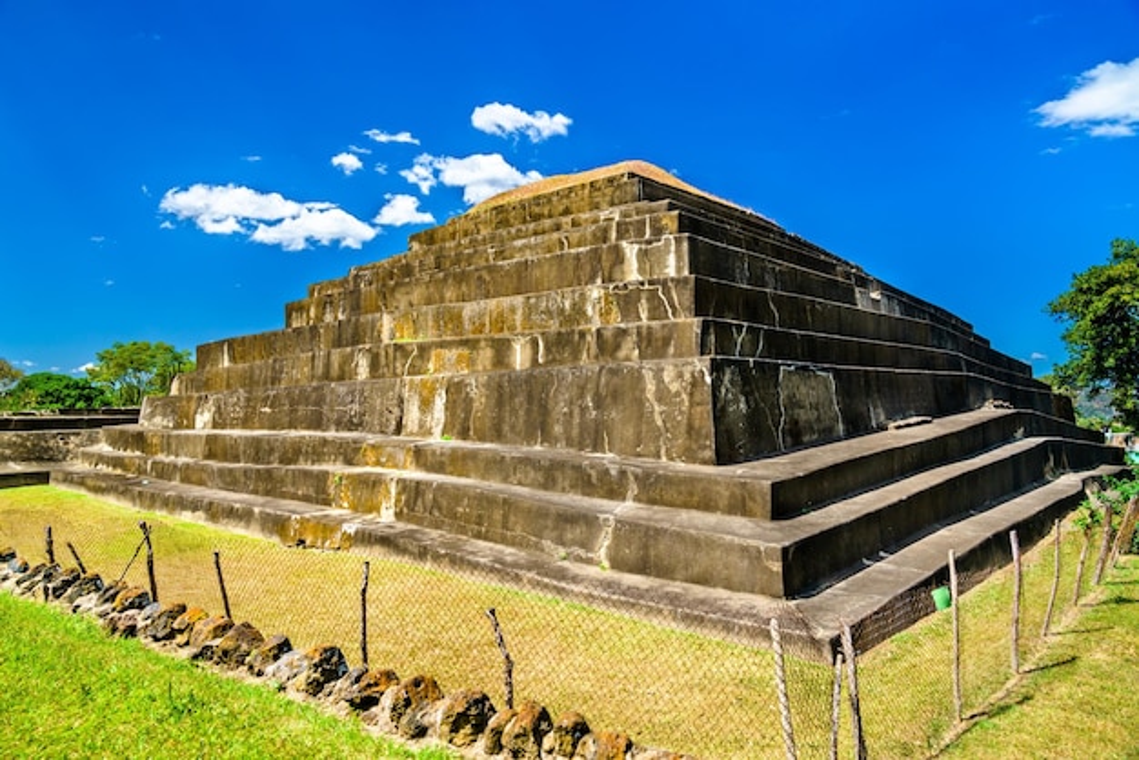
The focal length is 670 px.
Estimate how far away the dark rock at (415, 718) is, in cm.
371.3
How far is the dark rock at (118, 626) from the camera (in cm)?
536.1
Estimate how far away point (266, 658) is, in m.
4.57
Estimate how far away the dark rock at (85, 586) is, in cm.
610.9
